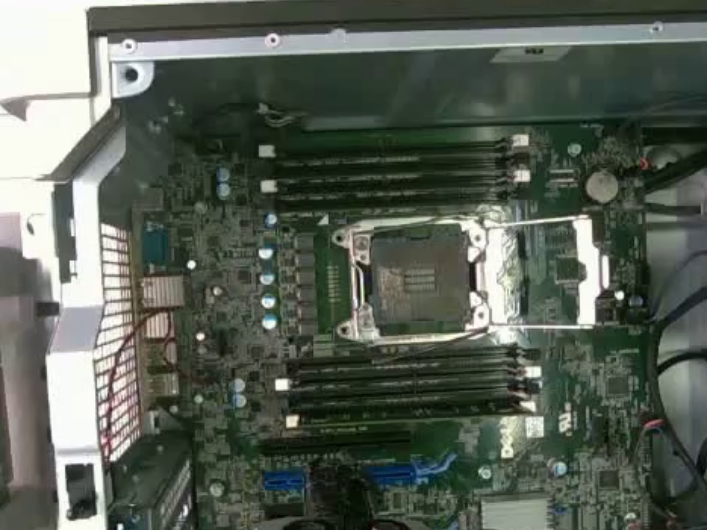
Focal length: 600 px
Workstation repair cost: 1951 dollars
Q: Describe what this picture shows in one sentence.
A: The inside of an open Dell computer case, with a green motherboard that has a processor socket between two banks of memory slots.
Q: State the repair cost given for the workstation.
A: 1951 dollars
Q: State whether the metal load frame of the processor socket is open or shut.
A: It is open.
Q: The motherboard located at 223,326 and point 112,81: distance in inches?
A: 6.9 inches.
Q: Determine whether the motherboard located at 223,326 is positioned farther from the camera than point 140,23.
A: Yes.
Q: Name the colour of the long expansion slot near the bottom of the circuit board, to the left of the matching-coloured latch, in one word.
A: Blue
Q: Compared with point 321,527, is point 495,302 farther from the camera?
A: Yes.
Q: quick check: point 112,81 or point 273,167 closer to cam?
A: Point 112,81.
